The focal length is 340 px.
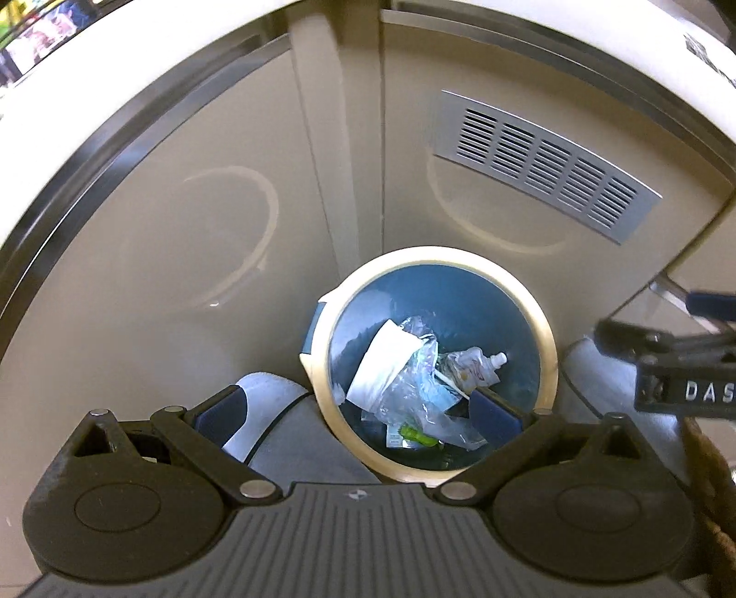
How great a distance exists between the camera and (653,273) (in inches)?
10.93

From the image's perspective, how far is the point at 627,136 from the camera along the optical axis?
0.640ft

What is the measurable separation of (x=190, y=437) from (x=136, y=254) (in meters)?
0.174

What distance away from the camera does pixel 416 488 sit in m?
0.061

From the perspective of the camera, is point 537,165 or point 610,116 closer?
point 610,116

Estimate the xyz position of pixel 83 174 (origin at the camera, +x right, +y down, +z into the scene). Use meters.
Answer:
(-0.153, -0.074, 0.132)

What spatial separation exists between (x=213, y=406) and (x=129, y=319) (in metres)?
0.155

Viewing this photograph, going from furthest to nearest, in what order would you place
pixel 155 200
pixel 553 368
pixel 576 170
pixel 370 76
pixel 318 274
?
pixel 318 274 > pixel 553 368 > pixel 370 76 > pixel 576 170 > pixel 155 200

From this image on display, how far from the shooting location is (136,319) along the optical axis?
218 mm

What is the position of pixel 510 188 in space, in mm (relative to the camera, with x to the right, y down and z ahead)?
(158, -126, 323)

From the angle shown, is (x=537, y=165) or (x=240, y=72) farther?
(x=537, y=165)

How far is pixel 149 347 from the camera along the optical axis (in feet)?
0.789

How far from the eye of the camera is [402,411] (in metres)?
0.540

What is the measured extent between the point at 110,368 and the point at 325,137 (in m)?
0.307

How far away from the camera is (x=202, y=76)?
0.170m

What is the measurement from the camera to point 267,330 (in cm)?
42.6

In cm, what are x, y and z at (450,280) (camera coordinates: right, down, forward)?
(12.0, -3.7, 44.8)

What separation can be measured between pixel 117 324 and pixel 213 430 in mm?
156

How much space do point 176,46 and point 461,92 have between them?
240 millimetres

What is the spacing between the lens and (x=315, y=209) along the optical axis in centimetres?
39.9

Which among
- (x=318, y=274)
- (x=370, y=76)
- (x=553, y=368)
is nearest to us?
(x=370, y=76)

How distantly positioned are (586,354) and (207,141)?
491 millimetres

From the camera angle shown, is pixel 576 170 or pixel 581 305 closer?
pixel 576 170
